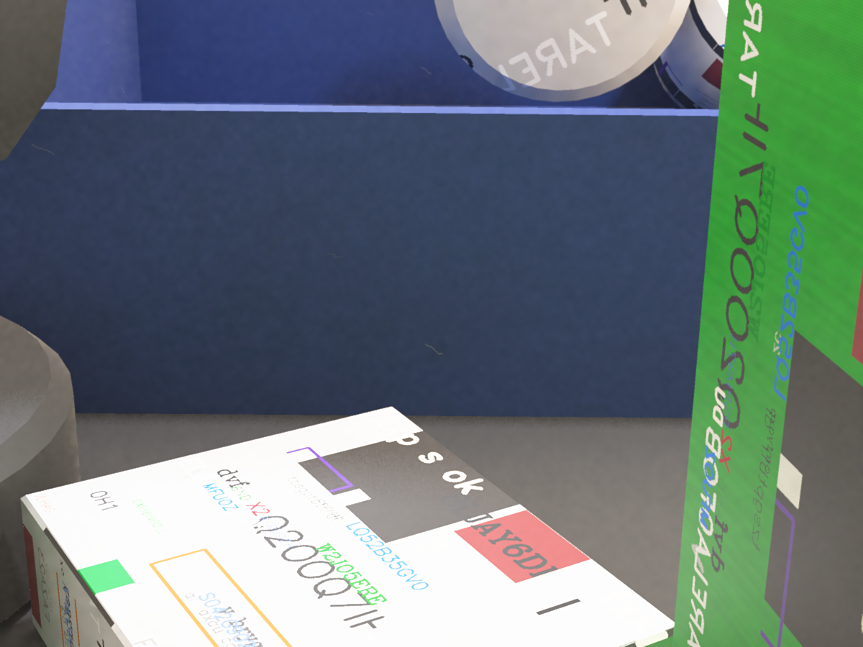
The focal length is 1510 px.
Operator: Estimate depth: point (477, 466). I need it in centimeters.
Robot: 34.3 centimeters.
Operator: Let me know whether point (681, 450) is farther from the camera than 59 centimeters. (yes/no)
Robot: No
Operator: Is it the case that point (257, 485) lies farther from the camera than point (812, 387)? (yes/no)
Robot: Yes
Operator: Depth estimate for point (807, 479), please. I need it in centimeters.
Robot: It's roughly 17.2 centimeters from the lens.
Operator: Measured from the camera, is point (464, 26) farther than point (436, 520)? (yes/no)
Robot: Yes
